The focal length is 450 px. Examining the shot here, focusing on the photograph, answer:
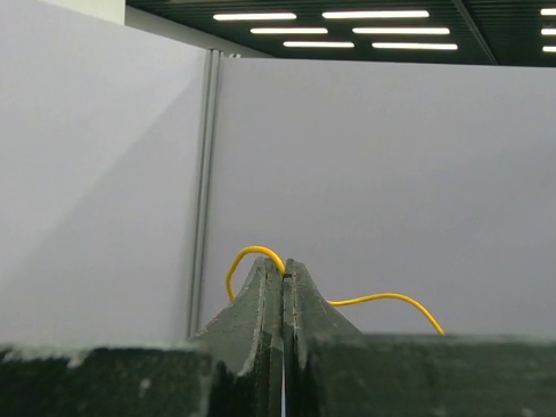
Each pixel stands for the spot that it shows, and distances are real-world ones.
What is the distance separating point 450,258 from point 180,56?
738mm

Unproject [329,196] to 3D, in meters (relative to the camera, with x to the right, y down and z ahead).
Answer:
(0.116, -0.027, 0.999)

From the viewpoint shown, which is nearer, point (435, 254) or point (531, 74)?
point (531, 74)

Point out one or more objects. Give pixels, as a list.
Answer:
- cable (386,296)

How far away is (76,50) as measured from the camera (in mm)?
831

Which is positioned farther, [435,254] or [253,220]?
[253,220]

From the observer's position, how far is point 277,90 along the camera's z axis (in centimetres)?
104.4

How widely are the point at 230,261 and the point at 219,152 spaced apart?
28.1 centimetres

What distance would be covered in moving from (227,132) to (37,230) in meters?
0.492

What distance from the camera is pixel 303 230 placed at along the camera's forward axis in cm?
103.9

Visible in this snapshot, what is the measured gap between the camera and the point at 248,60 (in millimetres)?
1076

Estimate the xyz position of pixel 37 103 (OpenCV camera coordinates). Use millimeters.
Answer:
(-419, -184, 788)

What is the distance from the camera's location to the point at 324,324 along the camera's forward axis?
0.287 ft

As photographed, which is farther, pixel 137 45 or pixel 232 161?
pixel 232 161

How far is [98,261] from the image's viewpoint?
94.9 cm

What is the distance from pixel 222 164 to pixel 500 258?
674 mm

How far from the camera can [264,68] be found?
1056mm

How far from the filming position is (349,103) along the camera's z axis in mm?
959
